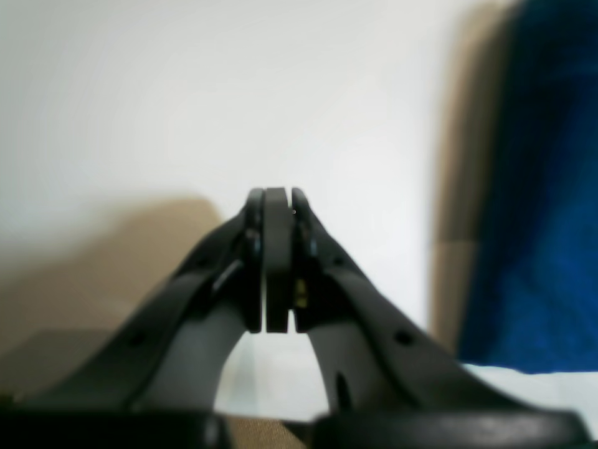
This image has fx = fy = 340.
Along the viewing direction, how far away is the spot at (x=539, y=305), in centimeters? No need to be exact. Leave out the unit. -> 15
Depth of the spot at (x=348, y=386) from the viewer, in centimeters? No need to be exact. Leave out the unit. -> 7
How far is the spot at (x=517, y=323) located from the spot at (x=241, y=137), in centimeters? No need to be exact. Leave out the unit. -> 14
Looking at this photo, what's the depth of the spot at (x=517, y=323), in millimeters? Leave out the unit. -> 150
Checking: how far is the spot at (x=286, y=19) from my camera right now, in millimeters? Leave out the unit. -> 150
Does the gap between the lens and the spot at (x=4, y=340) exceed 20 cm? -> nope
